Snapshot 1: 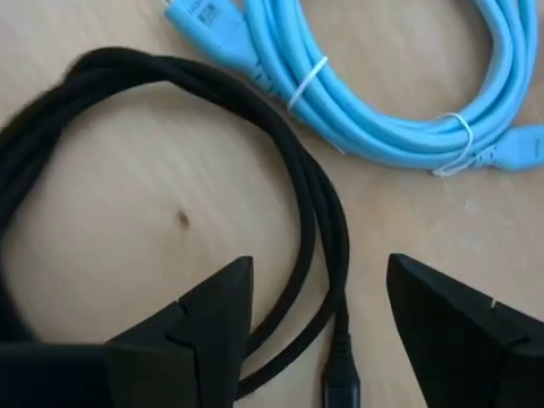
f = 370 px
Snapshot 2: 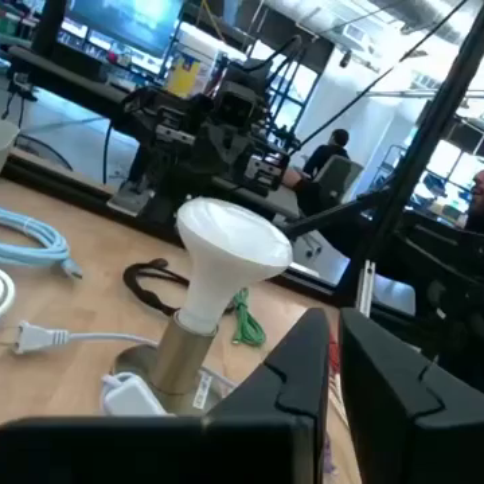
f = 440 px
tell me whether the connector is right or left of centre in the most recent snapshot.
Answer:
Left
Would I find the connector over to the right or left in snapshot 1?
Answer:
Right
